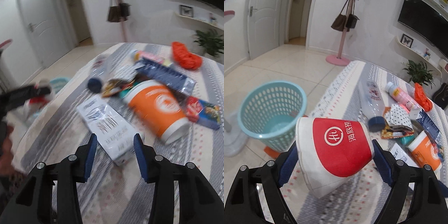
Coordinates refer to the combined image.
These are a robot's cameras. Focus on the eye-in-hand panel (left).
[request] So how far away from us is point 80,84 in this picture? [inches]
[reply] 13.0 in
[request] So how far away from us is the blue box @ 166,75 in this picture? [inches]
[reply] 7.7 in
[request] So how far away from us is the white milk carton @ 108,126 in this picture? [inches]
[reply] 6.6 in
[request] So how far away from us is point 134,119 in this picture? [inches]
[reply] 8.4 in
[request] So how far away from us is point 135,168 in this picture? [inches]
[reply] 6.1 in
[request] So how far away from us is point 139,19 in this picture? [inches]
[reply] 44.2 in
